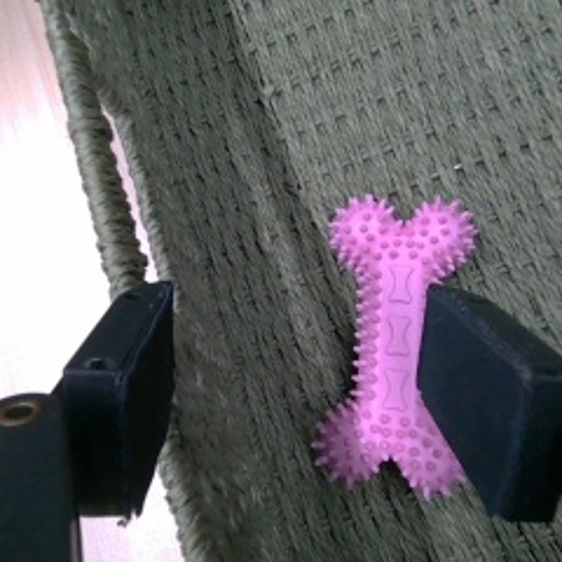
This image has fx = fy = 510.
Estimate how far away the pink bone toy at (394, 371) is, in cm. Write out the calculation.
Actual size ~ 9.3 cm
Opposite edges: (389, 460), (405, 221)
Apparent size = sqrt((405 - 389)**2 + (460 - 221)**2) = 240 px
Distance = focal length * actual size / apparent size = 510 * 9.3 / 240 = 19.8 cm
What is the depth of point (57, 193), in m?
0.278
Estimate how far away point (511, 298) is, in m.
0.219
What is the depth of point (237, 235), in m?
0.248
